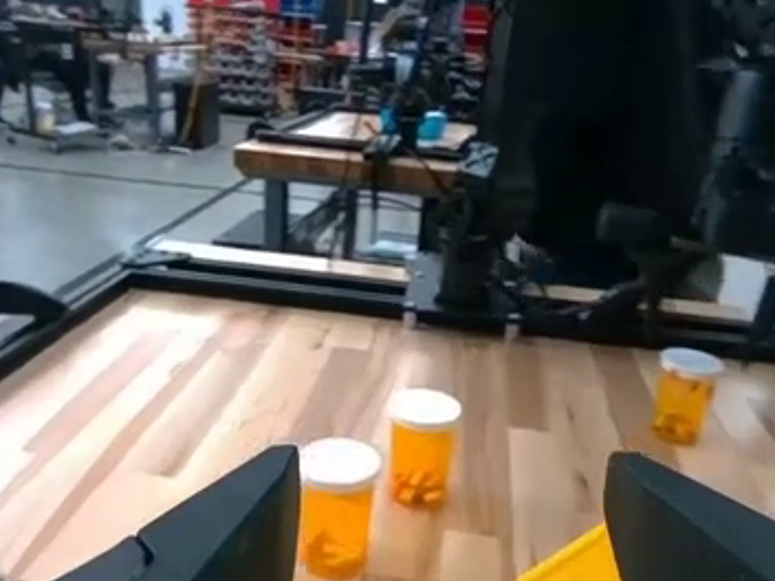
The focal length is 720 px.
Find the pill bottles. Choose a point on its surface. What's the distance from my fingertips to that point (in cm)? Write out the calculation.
Where the fingertips would meet: pixel (465, 489), depth ≈ 11.0 cm
Pill bottles: pixel (423, 447), depth ≈ 44.6 cm
Forward = object depth - fingertip depth = 44.6 - 11.0 = 33.6 cm
Right of the fingertips ≈ 0.5 cm
Down from the fingertips ≈ 3.3 cm
Total distance = √(forward² + right² + down²) = √(33.6² + 0.5² + 3.3²) = 33.8 cm
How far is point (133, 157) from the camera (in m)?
5.274
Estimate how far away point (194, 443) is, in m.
0.511
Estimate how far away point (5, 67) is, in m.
4.587
